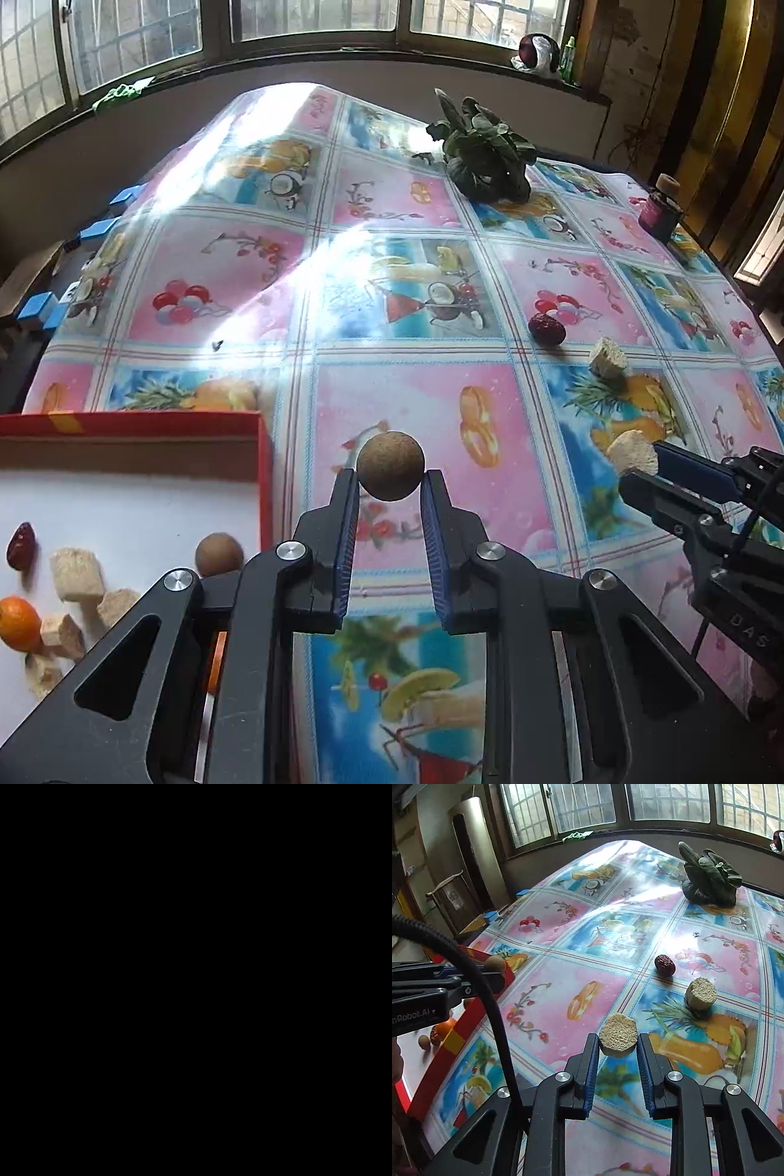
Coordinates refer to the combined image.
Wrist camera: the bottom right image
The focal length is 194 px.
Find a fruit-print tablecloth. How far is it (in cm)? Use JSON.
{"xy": [581, 962], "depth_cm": 24.7}
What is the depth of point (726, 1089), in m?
0.06
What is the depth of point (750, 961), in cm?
21.0
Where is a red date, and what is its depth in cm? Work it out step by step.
Position in the image: (665, 964)
Endpoints: (662, 954), (668, 978)
Apparent size = √((668 − 662)² + (978 − 954)²) = 25 px
Physical size ≈ 2.7 cm
Distance from the camera = focal length × physical size ÷ apparent size = 194 × 2.7 ÷ 25 = 21.0 cm
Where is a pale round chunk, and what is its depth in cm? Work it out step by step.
Position in the image: (618, 1038)
Endpoints: (612, 1056), (624, 1015)
Apparent size = √((624 − 612)² + (1056 − 1015)²) = 43 px
Physical size ≈ 2.8 cm
Distance from the camera = focal length × physical size ÷ apparent size = 194 × 2.8 ÷ 43 = 12.6 cm
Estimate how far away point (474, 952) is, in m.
0.27
